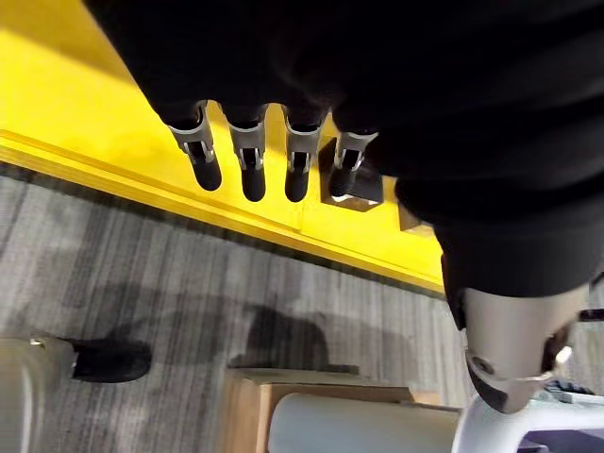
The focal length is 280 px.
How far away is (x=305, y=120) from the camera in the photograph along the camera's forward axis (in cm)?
11.9

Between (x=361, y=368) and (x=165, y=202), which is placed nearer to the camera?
(x=165, y=202)

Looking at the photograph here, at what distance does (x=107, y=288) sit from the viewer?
0.532 metres

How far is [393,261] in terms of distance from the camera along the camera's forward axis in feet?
2.016

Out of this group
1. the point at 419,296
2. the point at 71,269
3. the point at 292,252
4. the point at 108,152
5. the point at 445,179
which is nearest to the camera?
the point at 445,179

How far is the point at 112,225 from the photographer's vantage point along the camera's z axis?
22.10 inches

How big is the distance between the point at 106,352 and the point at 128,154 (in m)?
0.346

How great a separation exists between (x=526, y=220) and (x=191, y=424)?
657 millimetres

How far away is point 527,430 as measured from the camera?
0.181m

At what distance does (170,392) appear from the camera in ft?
1.749

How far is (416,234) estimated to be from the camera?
67.1 centimetres

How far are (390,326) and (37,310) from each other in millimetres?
795

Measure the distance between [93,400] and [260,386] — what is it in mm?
289

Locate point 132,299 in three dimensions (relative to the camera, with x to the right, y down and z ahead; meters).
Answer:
(-0.337, 0.122, 0.547)

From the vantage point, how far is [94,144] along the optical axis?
0.396 m

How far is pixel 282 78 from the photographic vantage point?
71mm

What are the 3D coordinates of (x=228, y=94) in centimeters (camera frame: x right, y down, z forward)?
(-2.2, -3.9, 8.0)

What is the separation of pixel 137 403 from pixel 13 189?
17.14 inches

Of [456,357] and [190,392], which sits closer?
[190,392]

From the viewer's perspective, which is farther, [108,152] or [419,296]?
[419,296]

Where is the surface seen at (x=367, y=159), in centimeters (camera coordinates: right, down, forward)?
(1.5, -1.9, 7.1)

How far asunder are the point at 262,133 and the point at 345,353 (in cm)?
70.2

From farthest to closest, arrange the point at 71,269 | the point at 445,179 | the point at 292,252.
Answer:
the point at 292,252 > the point at 71,269 > the point at 445,179
